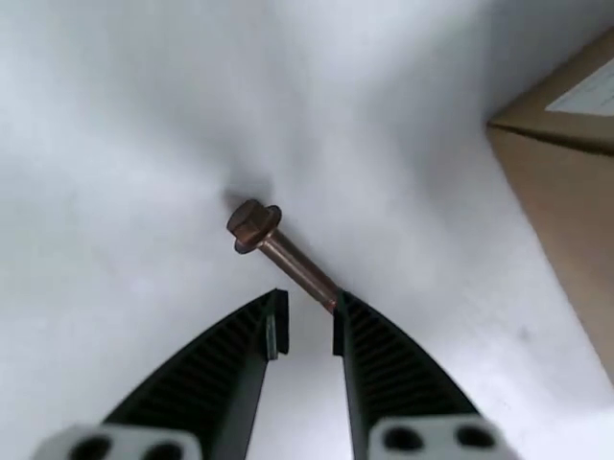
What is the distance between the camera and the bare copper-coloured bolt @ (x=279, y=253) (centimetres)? That's 15.4 cm.
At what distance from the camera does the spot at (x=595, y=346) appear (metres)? Its depth is about 0.210 m.
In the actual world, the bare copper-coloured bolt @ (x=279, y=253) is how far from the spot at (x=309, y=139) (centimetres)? The distance is about 4.2 cm.
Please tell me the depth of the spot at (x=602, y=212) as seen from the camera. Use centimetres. About 12.5 cm from the camera.
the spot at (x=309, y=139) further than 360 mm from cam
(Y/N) N
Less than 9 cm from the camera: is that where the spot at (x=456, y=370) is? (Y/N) N
